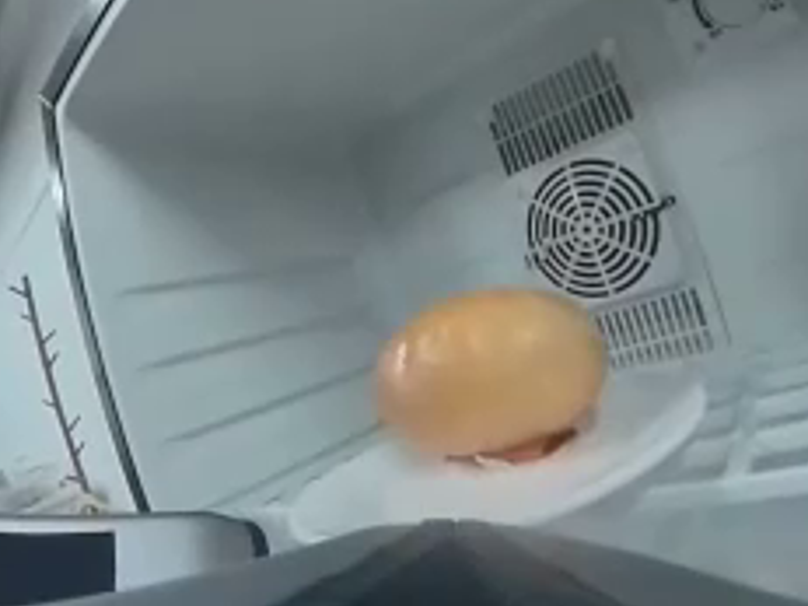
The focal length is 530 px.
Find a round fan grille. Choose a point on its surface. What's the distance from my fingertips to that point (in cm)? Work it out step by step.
Where the fingertips would meet: at (432, 512), depth ~ 10.7 cm
Round fan grille: at (596, 215), depth ~ 30.3 cm
Ahead = object depth - fingertip depth = 30.3 - 10.7 = 19.6 cm
Right of the fingertips ~ 8.4 cm
Down from the fingertips ~ -8.1 cm
Distance = sqrt(ahead**2 + right**2 + down**2) = sqrt(19.6**2 + 8.4**2 + (-8.1)**2) = 22.8 cm
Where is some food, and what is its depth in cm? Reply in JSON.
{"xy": [494, 376], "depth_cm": 15.4}
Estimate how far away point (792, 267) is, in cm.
25.0
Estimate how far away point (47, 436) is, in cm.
210.8
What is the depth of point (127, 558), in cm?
11.3
